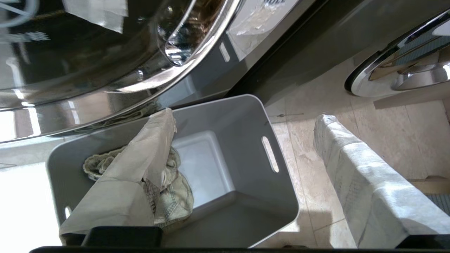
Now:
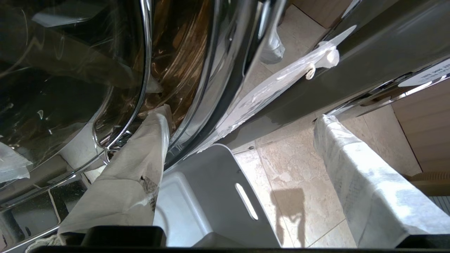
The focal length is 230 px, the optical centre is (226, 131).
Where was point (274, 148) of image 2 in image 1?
[304, 126]
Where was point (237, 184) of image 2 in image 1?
[263, 137]
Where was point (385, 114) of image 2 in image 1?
[434, 112]
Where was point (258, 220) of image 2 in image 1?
[279, 172]
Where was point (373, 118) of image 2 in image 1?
[418, 114]
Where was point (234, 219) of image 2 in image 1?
[256, 175]
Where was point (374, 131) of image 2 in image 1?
[417, 128]
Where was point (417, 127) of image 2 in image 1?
out of view
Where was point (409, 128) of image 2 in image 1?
out of view
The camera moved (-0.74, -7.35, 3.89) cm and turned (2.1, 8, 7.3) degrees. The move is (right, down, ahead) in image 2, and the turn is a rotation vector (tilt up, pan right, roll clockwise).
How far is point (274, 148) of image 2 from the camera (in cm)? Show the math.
Same point in image 1: (304, 126)
Lens distortion: small
Without the rotation = (304, 126) rotated by (-2.1, -8, -7.3) degrees = (269, 127)
Shift in y = 127 - 148 = -21 px
Pixels from centre = 127 - 131 = -4 px
Depth = (focal length * move down - pixels from centre * move ahead) / shift = (230 * (-7.35) - (-4) * 3.89) / (-21) = (-1690.5 - (-15.56)) / (-21) = -1674.94 / (-21) = 79.8 cm
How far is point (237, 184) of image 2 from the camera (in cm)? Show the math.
Same point in image 1: (263, 137)
Lens distortion: small
Without the rotation = (263, 137) rotated by (-2.1, -8, -7.3) degrees = (232, 143)
Shift in y = 143 - 184 = -41 px
Pixels from centre = 143 - 131 = 12 px
Depth = (focal length * move down - pixels from centre * move ahead) / shift = (230 * (-7.35) - 12 * 3.89) / (-41) = (-1690.5 - 46.68) / (-41) = -1737.18 / (-41) = 42.4 cm
